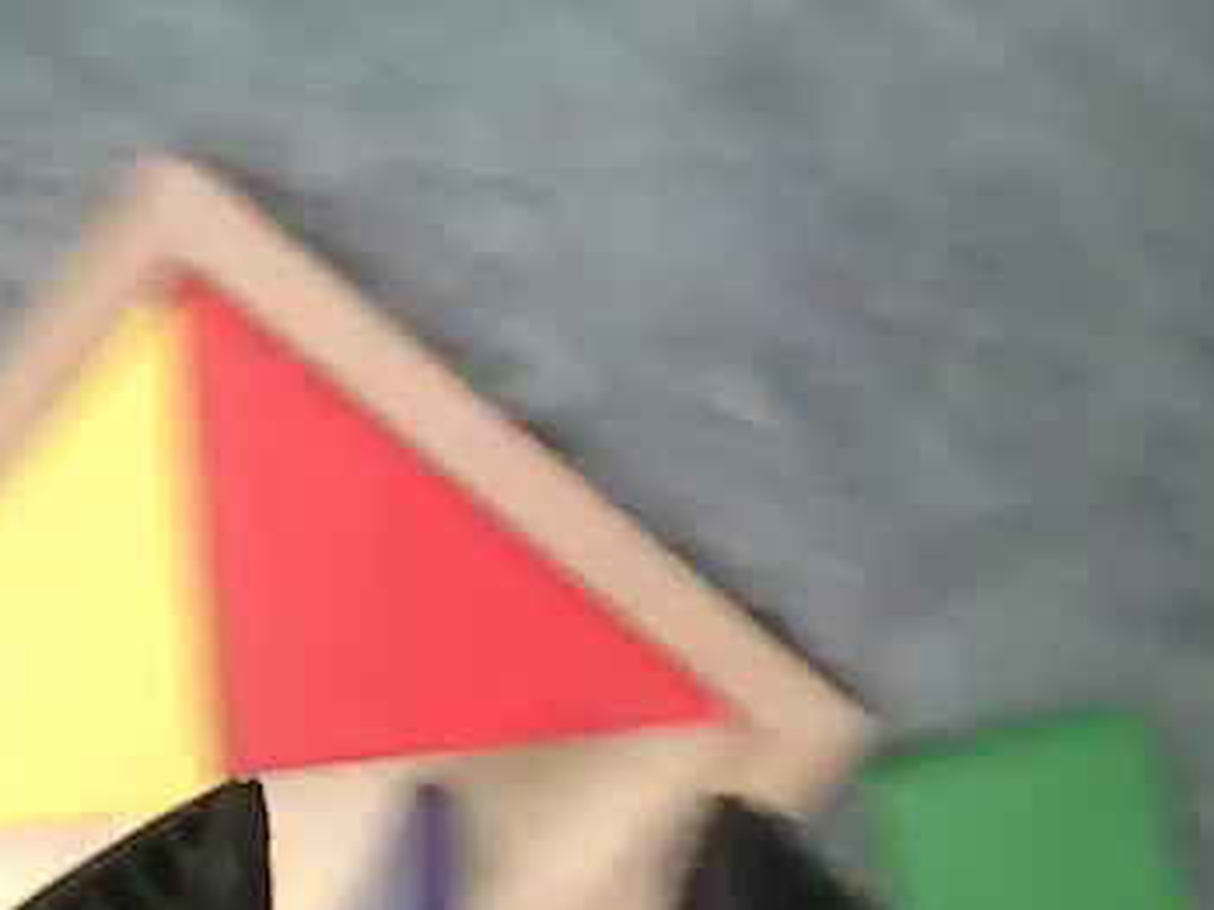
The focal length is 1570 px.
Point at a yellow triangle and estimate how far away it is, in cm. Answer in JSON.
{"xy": [36, 677], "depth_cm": 20.8}
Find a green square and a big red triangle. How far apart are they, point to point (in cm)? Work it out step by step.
Green square: pixel (1026, 831), depth ~ 21.5 cm
Big red triangle: pixel (397, 624), depth ~ 20.7 cm
Difference in the image plane ~ 9.0 cm
Depth difference = 21.5 - 20.7 = 0.8 cm
Distance = sqrt(difference in the image plane**2 + depth difference**2) = sqrt(9.0**2 + 0.8**2) = 9.0 cm
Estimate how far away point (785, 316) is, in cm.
20.8
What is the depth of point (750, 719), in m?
0.211
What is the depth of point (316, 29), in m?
0.201
